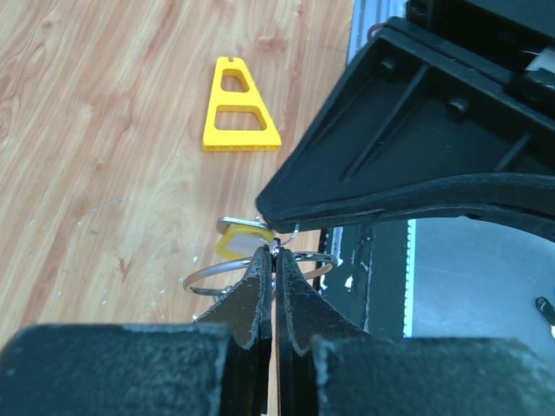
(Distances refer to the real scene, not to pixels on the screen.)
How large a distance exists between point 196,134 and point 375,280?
279 millimetres

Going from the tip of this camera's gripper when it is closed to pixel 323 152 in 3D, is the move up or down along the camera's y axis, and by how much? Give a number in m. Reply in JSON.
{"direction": "up", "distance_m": 0.040}

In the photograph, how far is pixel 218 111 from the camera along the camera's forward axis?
18.15 inches

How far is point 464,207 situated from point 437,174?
17mm

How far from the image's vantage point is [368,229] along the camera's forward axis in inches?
18.99

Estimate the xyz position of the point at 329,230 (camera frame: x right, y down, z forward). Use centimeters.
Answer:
(6.5, 2.9, 46.6)

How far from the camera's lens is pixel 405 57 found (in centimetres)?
12.8

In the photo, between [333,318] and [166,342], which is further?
[333,318]

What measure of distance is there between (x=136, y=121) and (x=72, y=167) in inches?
3.38

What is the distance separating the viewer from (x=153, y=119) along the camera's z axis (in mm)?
432

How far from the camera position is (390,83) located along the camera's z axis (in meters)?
0.140

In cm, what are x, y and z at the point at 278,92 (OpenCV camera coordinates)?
(0.2, -15.5, 50.5)

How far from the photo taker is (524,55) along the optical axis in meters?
0.119

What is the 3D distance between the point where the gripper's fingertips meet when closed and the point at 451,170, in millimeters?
72

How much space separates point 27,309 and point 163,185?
0.172 m

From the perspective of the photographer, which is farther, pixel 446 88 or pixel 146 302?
pixel 146 302

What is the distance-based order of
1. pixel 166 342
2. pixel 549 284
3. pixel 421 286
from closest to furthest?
pixel 166 342, pixel 421 286, pixel 549 284

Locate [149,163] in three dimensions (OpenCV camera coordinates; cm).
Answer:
(-14.1, -4.9, 41.4)

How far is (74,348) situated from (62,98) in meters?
0.449

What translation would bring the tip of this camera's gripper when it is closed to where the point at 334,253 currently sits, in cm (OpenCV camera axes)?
(7.0, 3.7, 30.8)

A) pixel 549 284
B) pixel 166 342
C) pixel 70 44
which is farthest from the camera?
pixel 549 284

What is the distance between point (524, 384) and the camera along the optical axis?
3.1 cm

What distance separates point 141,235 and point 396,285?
0.310 m

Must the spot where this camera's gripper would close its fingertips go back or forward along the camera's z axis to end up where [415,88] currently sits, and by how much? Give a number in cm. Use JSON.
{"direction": "back", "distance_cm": 2.2}

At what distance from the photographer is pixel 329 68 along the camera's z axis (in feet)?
1.799

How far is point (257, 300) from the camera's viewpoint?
9.3 cm

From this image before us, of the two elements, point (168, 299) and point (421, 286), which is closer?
point (168, 299)
